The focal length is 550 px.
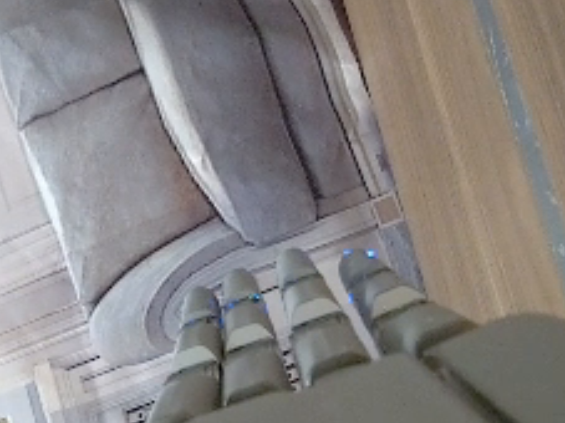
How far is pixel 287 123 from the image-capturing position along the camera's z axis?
570 millimetres

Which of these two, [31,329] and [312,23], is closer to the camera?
[31,329]

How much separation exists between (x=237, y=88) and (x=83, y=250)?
0.218 m

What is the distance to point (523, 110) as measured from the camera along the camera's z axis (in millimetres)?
300

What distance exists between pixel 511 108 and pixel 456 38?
6.4 cm

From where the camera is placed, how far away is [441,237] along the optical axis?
0.468 metres

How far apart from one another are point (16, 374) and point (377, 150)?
0.419 meters

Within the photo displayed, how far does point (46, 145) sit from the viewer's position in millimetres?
547

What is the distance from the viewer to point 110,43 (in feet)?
1.870

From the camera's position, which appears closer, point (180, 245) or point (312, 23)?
point (180, 245)

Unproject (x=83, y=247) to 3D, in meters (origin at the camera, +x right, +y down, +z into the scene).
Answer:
(-0.207, 0.034, 0.541)

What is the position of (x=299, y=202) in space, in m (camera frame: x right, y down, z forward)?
(0.012, -0.006, 0.553)

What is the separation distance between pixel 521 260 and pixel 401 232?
217 mm

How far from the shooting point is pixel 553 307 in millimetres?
316

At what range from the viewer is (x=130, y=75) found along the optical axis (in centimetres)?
56.1

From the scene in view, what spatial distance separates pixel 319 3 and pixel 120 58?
0.210 meters

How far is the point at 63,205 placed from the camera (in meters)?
0.543

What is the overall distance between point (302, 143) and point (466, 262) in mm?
204

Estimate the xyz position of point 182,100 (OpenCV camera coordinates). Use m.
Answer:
(-0.103, -0.102, 0.555)

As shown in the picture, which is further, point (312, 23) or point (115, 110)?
point (312, 23)

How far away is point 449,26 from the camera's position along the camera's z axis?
0.360m
